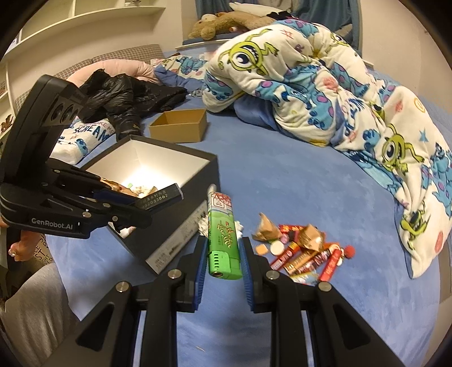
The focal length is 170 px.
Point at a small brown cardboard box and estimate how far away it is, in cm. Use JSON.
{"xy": [179, 126], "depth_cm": 56.8}
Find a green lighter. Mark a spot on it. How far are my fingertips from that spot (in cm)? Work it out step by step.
Where the fingertips would meet: pixel (224, 242), depth ≈ 12.9 cm
Green lighter: pixel (223, 234), depth ≈ 12.6 cm
Forward = object depth − fingertip depth = 12.6 − 12.9 = -0.3 cm
Right of the fingertips ≈ -0.1 cm
Down from the fingertips ≈ -0.7 cm
Total distance = √(forward² + right² + down²) = √((-0.3)² + (-0.1)² + (-0.7)²) = 0.8 cm
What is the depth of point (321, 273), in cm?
24.1
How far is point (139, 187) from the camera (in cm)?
41.6
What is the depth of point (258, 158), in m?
0.504
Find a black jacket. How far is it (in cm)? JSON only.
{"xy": [124, 90], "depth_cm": 66.3}
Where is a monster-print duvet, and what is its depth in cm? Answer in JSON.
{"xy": [325, 85], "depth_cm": 47.3}
